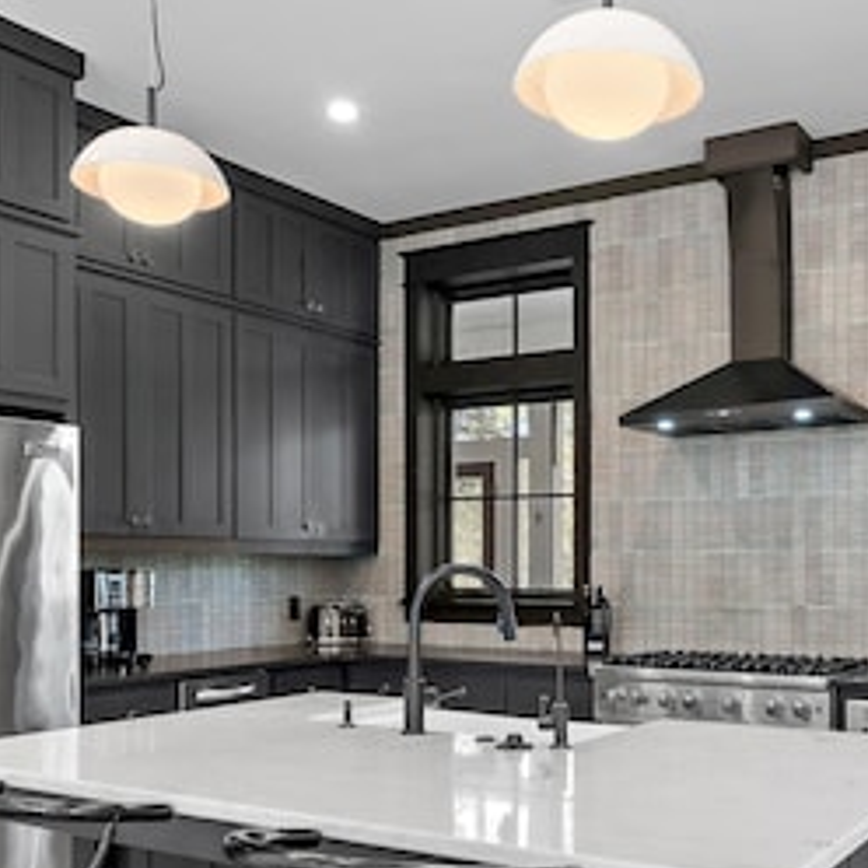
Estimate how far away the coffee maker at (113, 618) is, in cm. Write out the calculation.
Edges: (116, 567), (116, 668)
Real span ≈ 39.6 cm
Span in the image = 668 − 567 = 101 px
Focal length ≈ 1220 px
Distance = focal length × real span / span in the image = 1220 × 39.6 / 101 = 478.3 cm
